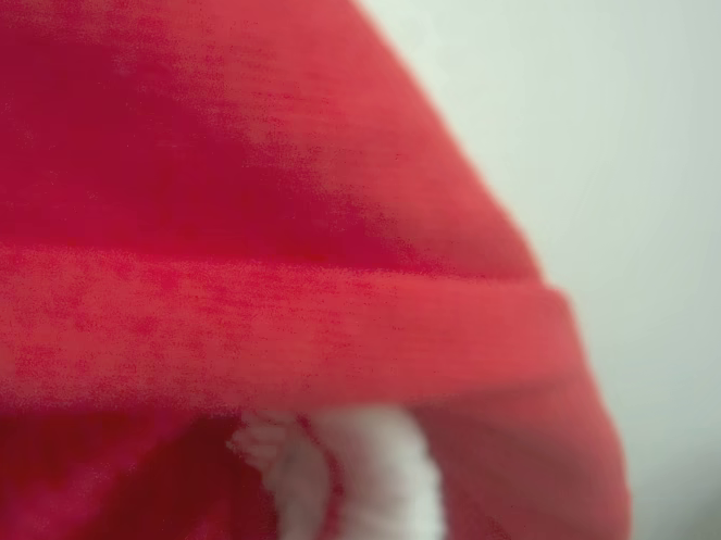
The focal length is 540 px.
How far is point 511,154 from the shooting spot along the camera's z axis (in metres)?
0.449

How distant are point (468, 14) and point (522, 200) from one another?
0.487 ft

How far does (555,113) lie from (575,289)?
144 millimetres

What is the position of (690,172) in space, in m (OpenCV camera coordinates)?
(0.236, -0.070, 0.424)

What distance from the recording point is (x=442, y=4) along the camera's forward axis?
42.0cm

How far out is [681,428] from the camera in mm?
494

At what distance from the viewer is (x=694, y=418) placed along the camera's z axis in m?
0.488

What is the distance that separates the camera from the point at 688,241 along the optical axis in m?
0.441

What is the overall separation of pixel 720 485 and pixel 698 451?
4.1 centimetres

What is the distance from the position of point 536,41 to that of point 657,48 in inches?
3.08

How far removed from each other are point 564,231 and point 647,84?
0.386 ft

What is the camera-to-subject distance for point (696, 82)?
403 mm

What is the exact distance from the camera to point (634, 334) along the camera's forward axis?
47.6 centimetres

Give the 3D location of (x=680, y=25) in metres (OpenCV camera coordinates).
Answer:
(0.211, -0.163, 0.392)

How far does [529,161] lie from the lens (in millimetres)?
448

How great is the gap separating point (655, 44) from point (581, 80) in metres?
0.049

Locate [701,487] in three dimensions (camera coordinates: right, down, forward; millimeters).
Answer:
(306, 197, 509)

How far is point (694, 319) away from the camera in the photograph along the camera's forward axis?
1.506ft
